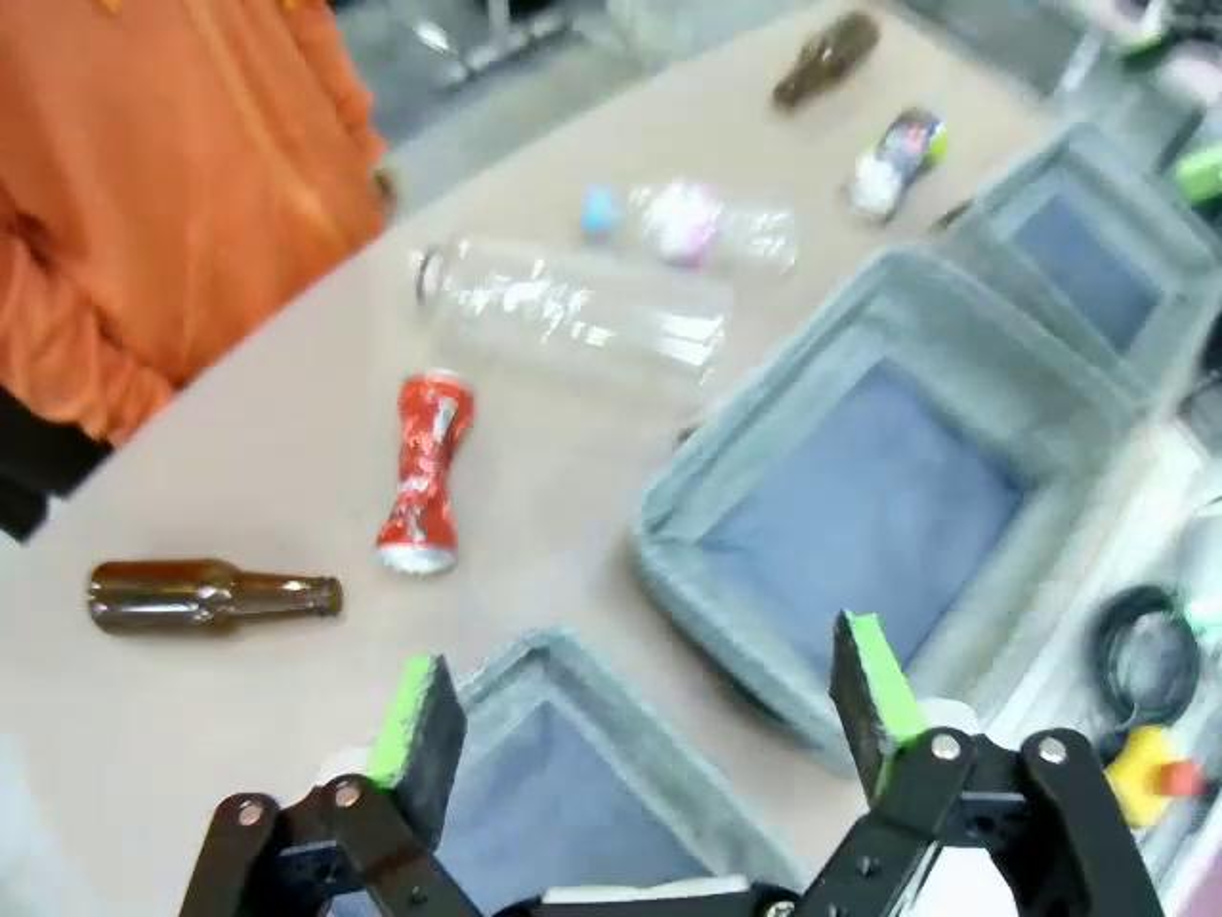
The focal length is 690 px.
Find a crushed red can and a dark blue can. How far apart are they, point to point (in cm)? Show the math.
Crushed red can: pixel (424, 472), depth ≈ 42.4 cm
Dark blue can: pixel (900, 159), depth ≈ 53.6 cm
Gap in the image plane ≈ 46.5 cm
Depth gap = 53.6 - 42.4 = 11.2 cm
Straight-line distance = √(gap in the image plane² + depth gap²) = √(46.5² + 11.2²) = 47.8 cm
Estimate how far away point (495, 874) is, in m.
0.373
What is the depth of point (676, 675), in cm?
42.6
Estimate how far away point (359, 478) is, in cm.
46.7
